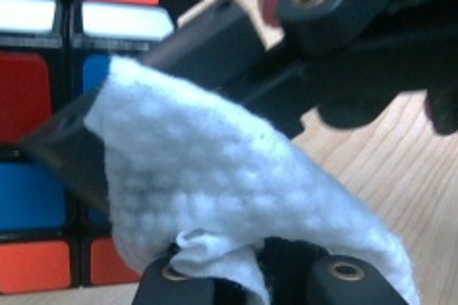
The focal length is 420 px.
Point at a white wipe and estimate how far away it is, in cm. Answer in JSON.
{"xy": [215, 172], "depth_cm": 6.7}
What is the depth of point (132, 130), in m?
0.060
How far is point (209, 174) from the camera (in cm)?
6.8
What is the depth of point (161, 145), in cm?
6.3
